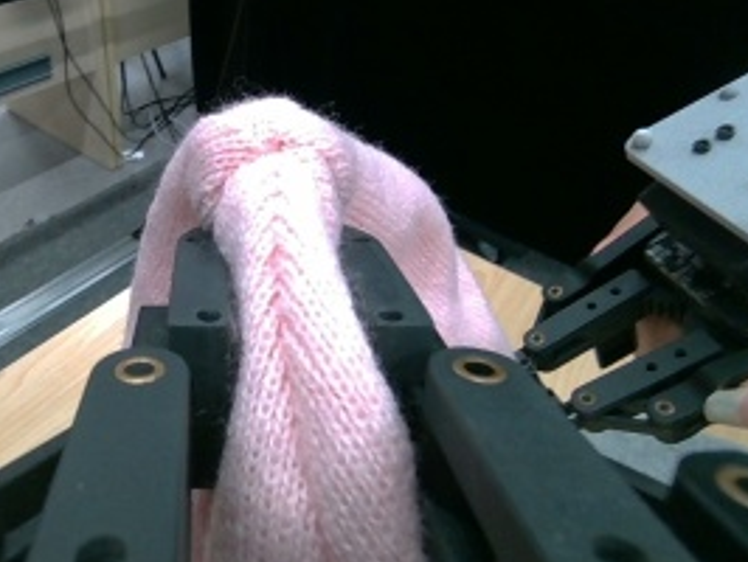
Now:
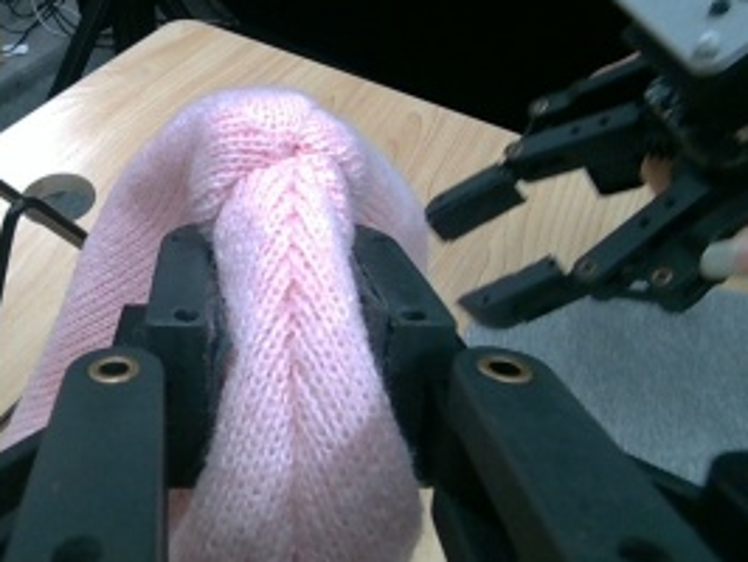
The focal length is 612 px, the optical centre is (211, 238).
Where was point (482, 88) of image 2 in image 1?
[551, 229]
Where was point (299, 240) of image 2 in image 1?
moved
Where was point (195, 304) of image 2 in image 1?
on the gripper
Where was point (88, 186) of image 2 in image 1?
hidden
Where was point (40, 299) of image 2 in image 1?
hidden
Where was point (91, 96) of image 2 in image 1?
hidden
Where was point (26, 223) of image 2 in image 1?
hidden
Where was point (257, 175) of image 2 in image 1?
moved
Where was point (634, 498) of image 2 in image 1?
on the gripper
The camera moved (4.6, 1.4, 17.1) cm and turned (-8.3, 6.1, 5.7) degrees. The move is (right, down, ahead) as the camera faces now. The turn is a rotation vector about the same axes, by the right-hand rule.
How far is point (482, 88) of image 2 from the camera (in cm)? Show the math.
In image 1: (551, 229)
Lens distortion: small
Corrected for the turn = (551, 229) rotated by (8.3, -6.1, -5.7) degrees = (468, 113)
Parallax in y = 113 - 88 = 25 px
Pixels from centre = 113 - 238 = -125 px
Depth = (focal length * move down - pixels from centre * move ahead) / parallax = (612 * 1.4 - (-125) * 17.1) / 25 = (856.8 - (-2137.5)) / 25 = 2994.3 / 25 = 119.8 cm
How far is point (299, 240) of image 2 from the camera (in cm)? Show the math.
In image 1: it moved, so can't triangulate
Depth ≈ 8.7 cm
